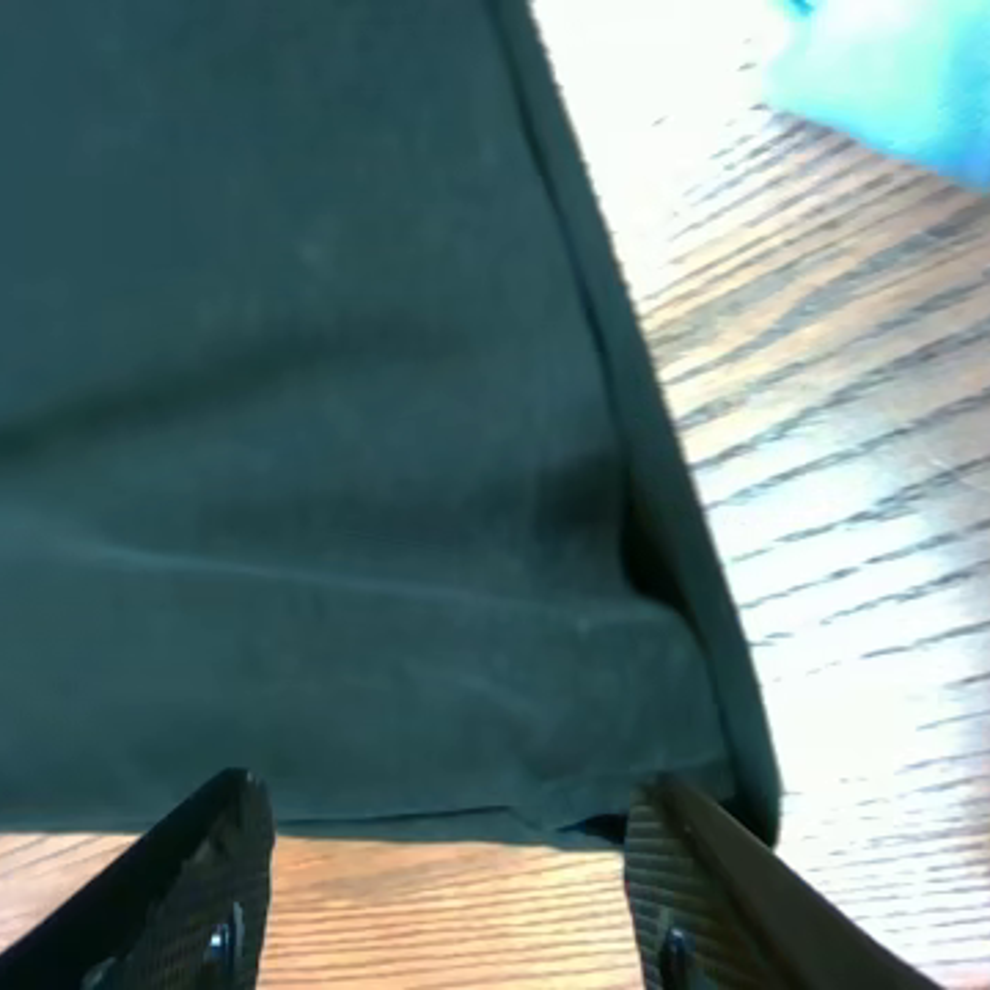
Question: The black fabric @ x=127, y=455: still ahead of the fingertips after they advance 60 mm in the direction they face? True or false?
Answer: True

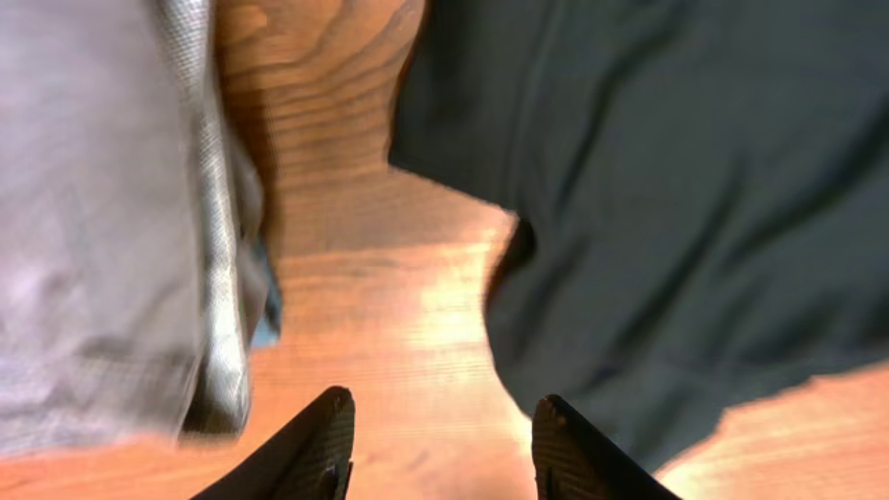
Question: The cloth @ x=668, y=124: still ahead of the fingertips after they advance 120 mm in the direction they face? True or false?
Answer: True

